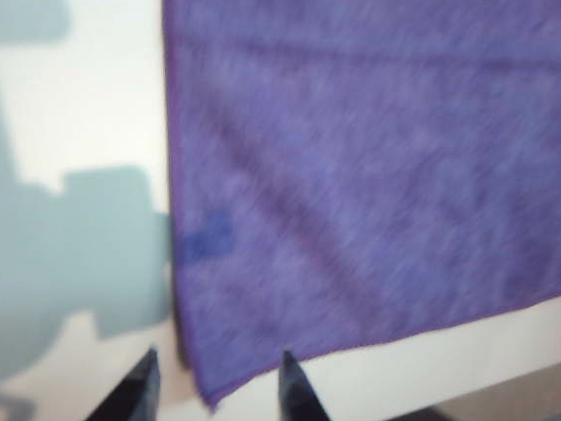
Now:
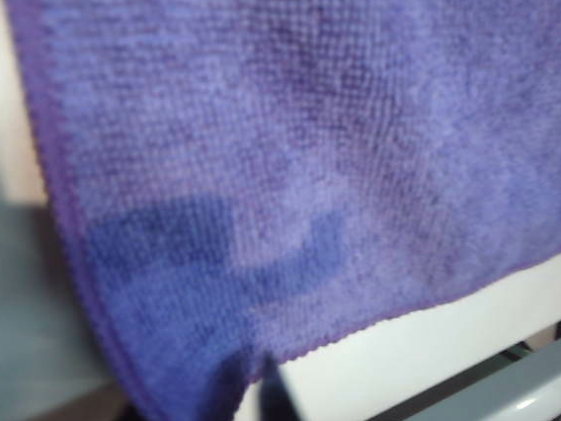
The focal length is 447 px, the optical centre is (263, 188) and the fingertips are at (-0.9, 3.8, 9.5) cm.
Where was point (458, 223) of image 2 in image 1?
[369, 288]
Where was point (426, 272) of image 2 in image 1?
[359, 319]
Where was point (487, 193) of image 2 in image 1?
[387, 271]
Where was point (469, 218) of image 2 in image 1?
[375, 285]
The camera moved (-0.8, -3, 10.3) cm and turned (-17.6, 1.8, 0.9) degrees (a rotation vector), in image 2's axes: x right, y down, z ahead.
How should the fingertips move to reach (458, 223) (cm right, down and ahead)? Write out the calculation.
Match in image 1: (369, 288)
Lens distortion: small
Corrected for the turn = (369, 288) rotated by (17.6, -1.8, -0.9) degrees = (353, 147)
Disparity in x = 353 − 458 = -105 px
Pixels from centre = 353 − 263 = 90 px
Depth = (focal length × move right − pixels from centre × move ahead) ÷ disparity = (447 × (-0.8) − 90 × 10.3) ÷ (-105) = (-357.6 − 927) ÷ (-105) = -1284.6 ÷ (-105) = 12.2 cm
Right of the camera = (x − centre x) × depth ÷ focal length = (458 − 263) × 12.2 ÷ 447 = 5.3 cm
Down from the camera = (y − centre y) × depth ÷ focal length = (223 − 188) × 12.2 ÷ 447 = 1.0 cm
From the fingertips = (right, down, depth) − fingertips = (5.3, 1.0, 12.2) − (-0.9, 3.8, 9.5) = (6.2, -2.8, 2.7) cm
Between the fingers? no
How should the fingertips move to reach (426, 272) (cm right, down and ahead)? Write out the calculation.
Match in image 1: (359, 319)
Lens distortion: small
Corrected for the turn = (359, 319) rotated by (17.6, -1.8, -0.9) degrees = (342, 176)
Disparity in y = 176 − 272 = -96 px
Pixels from centre = 176 − 188 = -12 px
Depth = (focal length × move down − pixels from centre × move ahead) ÷ disparity = (447 × (-3) − (-12) × 10.3) ÷ (-96) = (-1341 − (-123.6)) ÷ (-96) = -1217.4 ÷ (-96) = 12.7 cm
Right of the camera = (x − centre x) × depth ÷ focal length = (426 − 263) × 12.7 ÷ 447 = 4.6 cm
Down from the camera = (y − centre y) × depth ÷ focal length = (272 − 188) × 12.7 ÷ 447 = 2.4 cm
From the fingertips = (right, down, depth) − fingertips = (4.6, 2.4, 12.7) − (-0.9, 3.8, 9.5) = (5.5, -1.4, 3.2) cm
Between the fingers? no
